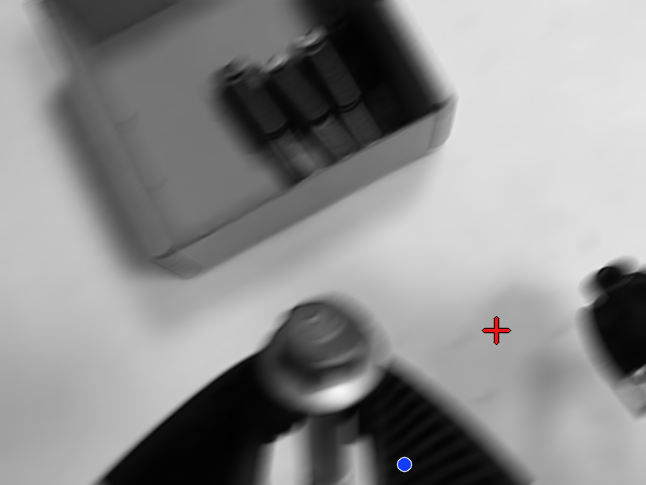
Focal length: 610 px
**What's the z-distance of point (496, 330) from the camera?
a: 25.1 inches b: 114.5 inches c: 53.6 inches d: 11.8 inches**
d: 11.8 inches

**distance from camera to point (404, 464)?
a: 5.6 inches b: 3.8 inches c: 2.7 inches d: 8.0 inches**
b: 3.8 inches

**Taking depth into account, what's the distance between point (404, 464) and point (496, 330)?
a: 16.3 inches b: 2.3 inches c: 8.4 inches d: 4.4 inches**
c: 8.4 inches

